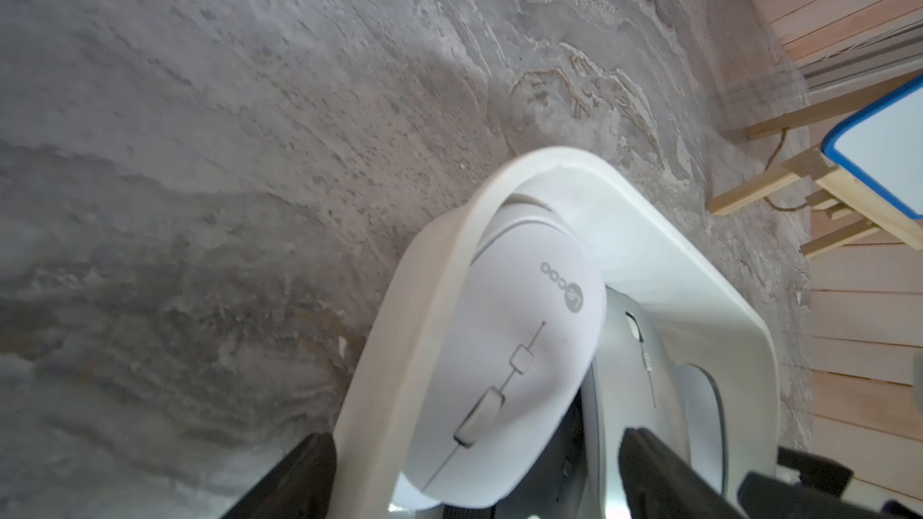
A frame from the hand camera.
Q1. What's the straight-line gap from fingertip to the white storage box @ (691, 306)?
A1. The gap is 14cm.

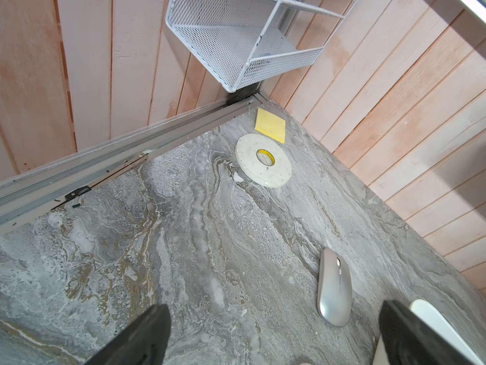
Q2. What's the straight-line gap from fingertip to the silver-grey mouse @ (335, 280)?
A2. The gap is 27cm.

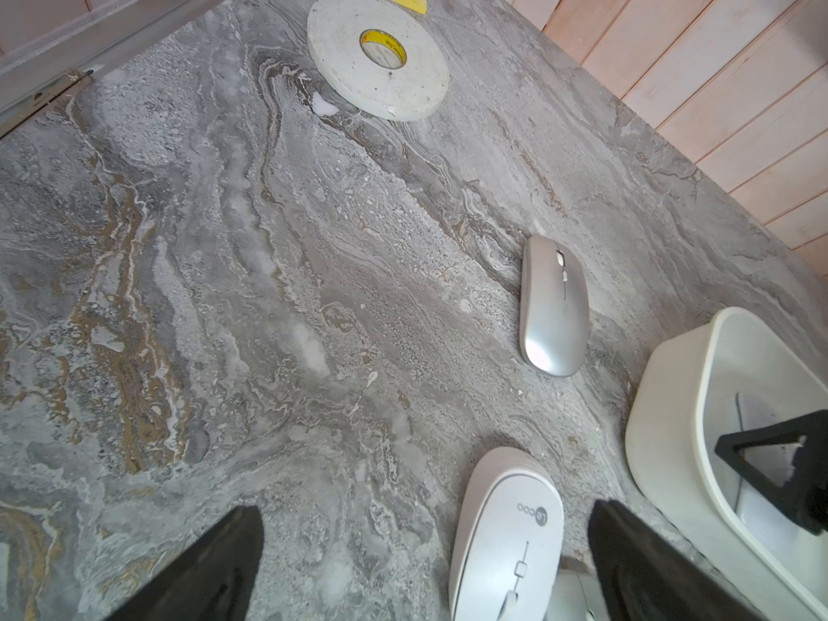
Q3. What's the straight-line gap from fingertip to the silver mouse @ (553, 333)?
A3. The gap is 18cm.

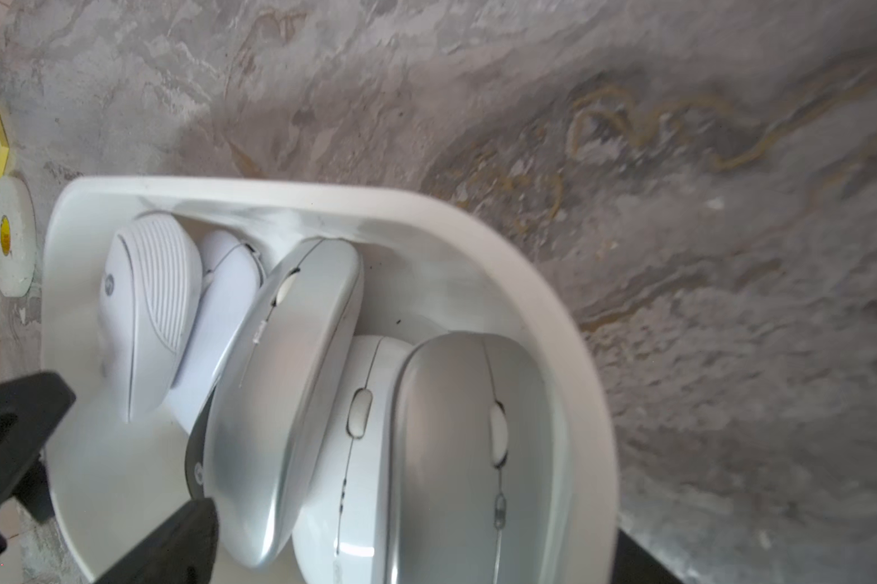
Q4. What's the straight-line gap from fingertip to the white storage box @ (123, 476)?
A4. The gap is 16cm.

